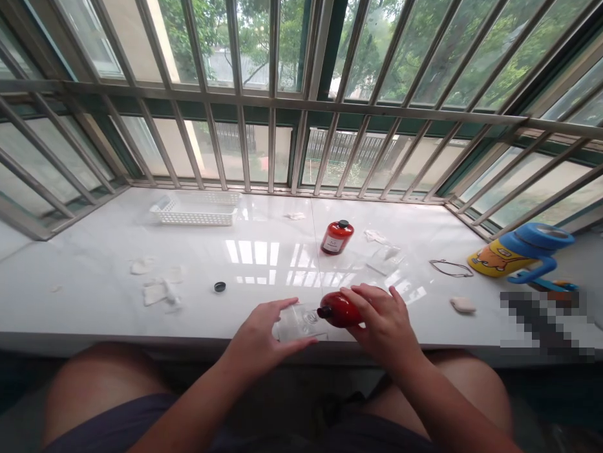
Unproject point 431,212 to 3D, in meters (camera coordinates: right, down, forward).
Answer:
(0.570, -0.078, 0.911)

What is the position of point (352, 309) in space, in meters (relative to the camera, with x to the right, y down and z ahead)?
(0.083, 0.179, 0.336)

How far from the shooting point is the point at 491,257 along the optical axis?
57.9cm

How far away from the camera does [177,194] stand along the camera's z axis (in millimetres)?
715

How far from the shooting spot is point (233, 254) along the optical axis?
1.26m

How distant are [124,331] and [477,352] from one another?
0.87 metres

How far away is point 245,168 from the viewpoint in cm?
75.4

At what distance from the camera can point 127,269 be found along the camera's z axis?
48.8 cm

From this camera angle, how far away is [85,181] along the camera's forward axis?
140.6 cm

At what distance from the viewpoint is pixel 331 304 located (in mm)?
345

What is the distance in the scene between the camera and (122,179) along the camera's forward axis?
2.575 feet

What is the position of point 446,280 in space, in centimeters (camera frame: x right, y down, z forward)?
(74.8, 36.6, 108.1)

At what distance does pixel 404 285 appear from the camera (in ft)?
4.14

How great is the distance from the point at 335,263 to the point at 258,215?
0.52m
